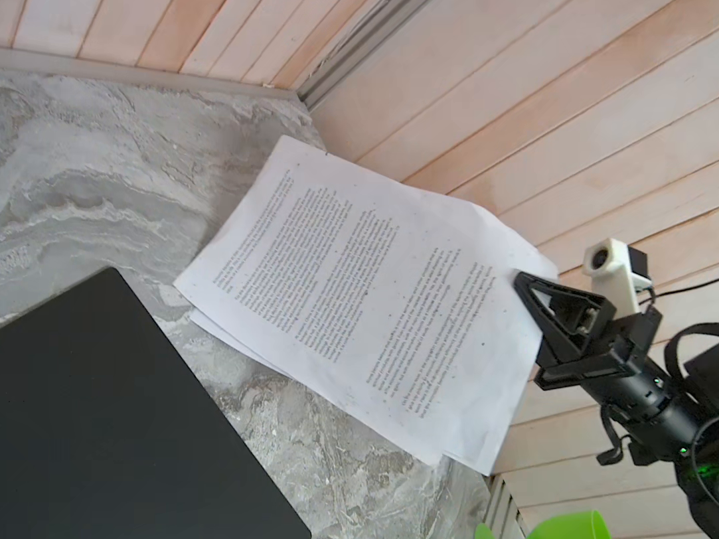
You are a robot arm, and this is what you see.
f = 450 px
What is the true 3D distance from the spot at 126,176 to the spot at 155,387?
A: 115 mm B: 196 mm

B

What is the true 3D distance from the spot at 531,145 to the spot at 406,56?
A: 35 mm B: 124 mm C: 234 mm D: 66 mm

C

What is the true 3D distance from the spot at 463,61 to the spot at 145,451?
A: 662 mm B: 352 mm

A

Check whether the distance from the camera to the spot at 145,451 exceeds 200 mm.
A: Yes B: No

A

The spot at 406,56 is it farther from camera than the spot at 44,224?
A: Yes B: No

A

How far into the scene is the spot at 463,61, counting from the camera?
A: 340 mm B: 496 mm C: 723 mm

C

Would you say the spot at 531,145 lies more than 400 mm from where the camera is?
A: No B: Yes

B

